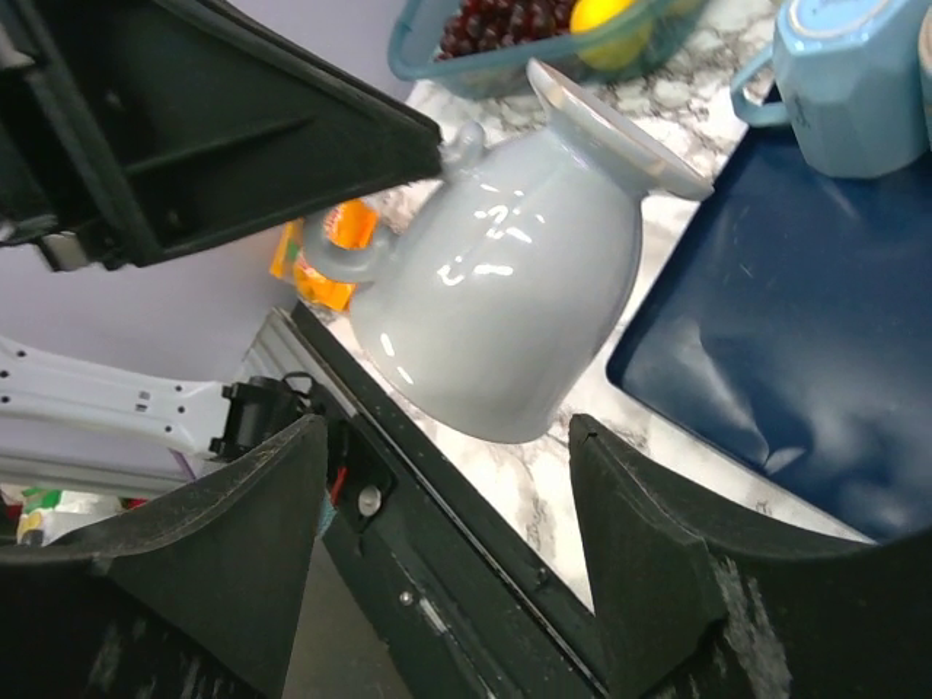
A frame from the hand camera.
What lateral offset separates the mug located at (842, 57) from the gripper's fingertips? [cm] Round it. 19 centimetres to the right
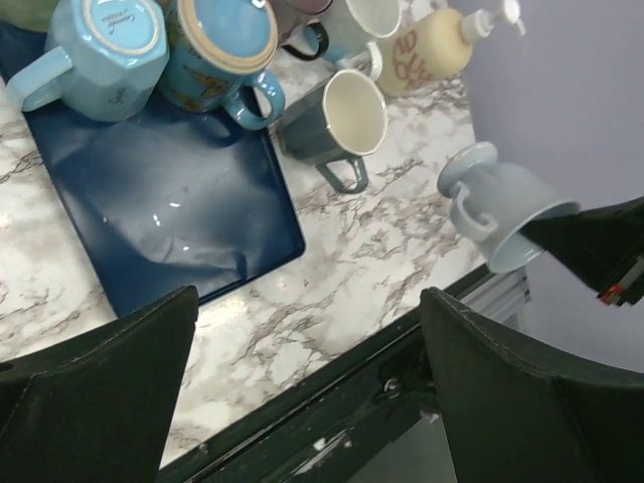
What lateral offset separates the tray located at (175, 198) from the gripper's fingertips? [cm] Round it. 14 centimetres to the left
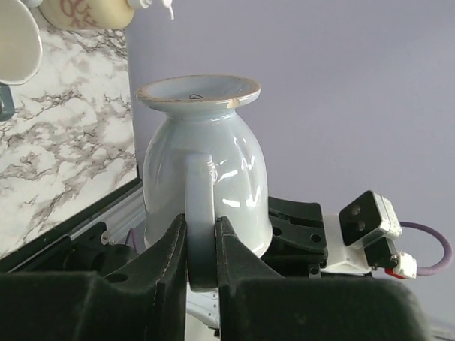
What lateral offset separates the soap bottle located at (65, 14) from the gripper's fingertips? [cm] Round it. 21 centimetres to the left
